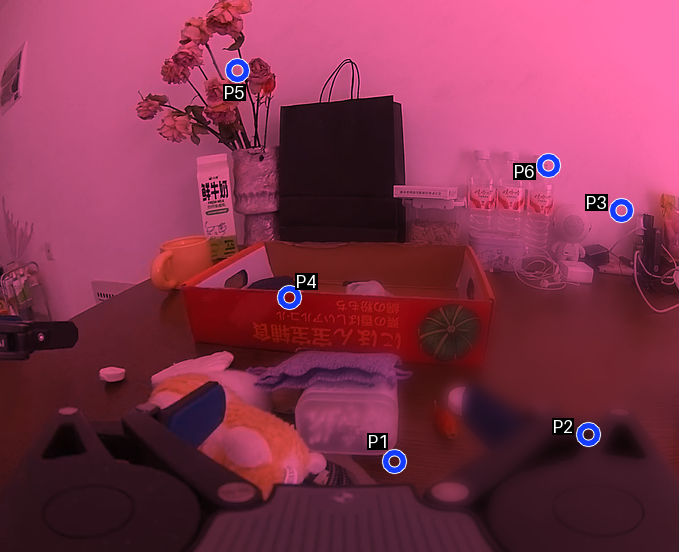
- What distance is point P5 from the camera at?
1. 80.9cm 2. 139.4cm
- 1.
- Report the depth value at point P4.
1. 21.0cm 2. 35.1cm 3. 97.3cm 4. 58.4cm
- 2.
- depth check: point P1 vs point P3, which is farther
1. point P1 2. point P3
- 2.
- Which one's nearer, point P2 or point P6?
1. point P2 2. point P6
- 1.
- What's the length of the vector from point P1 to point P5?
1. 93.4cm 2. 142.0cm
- 1.
